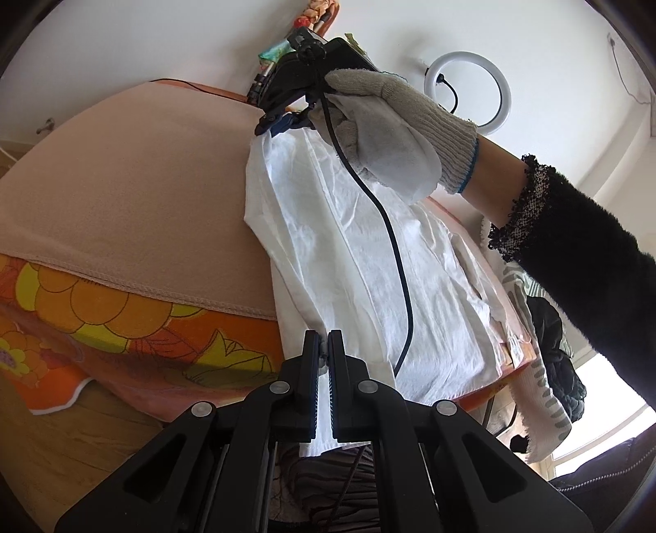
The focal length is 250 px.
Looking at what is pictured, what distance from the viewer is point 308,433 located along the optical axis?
0.212 ft

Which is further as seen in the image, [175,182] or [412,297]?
[412,297]

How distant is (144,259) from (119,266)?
0.020 m

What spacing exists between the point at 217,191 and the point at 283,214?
0.073 meters

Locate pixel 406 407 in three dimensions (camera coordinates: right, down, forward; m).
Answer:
(0.026, 0.043, 0.068)

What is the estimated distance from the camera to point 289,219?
0.232 meters

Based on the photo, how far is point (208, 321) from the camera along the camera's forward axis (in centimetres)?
14.5

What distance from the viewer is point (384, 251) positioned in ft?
0.993

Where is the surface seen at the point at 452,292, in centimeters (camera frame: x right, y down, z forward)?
(19.8, 3.2, 35.0)

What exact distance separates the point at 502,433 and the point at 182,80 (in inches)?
70.67

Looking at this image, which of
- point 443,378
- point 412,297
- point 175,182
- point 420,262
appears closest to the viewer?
point 175,182

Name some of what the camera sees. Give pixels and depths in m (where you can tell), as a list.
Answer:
- white shirt [349, 254]
- orange floral cloth [103, 328]
- tan mat [123, 196]: 0.160 m
- ring light [472, 93]

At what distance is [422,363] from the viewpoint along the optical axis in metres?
0.217

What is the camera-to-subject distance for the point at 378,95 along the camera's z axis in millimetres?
160

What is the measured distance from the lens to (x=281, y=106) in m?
0.234

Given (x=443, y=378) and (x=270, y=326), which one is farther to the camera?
(x=443, y=378)

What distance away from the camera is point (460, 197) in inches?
33.62

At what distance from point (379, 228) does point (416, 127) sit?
18.7 cm
